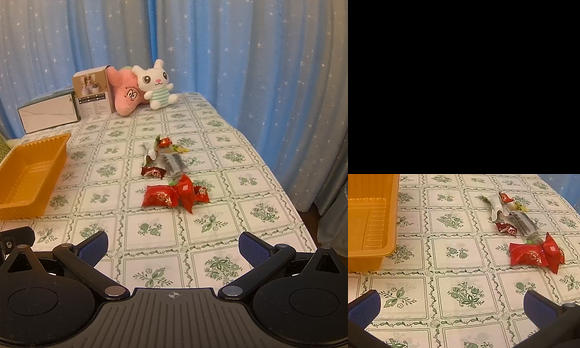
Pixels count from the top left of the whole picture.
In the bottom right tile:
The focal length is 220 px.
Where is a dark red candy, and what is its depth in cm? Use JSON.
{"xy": [506, 228], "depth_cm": 42.9}
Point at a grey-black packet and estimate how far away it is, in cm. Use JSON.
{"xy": [526, 223], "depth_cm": 44.0}
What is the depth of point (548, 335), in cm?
6.8
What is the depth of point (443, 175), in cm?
59.5
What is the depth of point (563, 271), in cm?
37.6
